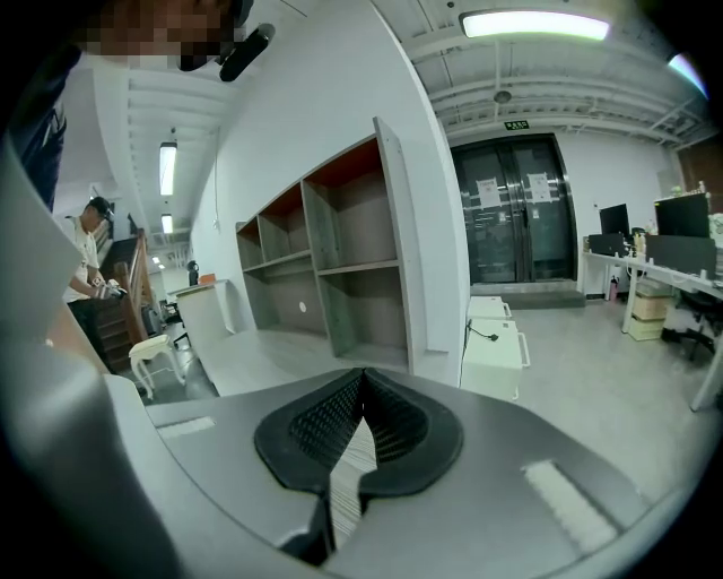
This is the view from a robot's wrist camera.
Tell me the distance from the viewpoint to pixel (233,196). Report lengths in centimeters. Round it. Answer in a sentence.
The z-distance from the camera to pixel (233,196) is 101 centimeters.
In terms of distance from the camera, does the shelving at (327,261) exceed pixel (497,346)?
no
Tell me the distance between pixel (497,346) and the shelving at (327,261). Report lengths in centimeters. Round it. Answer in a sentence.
The 3D distance between pixel (497,346) and the shelving at (327,261) comes to 81 centimeters.
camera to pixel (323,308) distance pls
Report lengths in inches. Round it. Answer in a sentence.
The z-distance from the camera to pixel (323,308) is 19 inches.
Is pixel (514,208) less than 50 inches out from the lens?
no
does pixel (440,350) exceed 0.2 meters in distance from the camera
yes
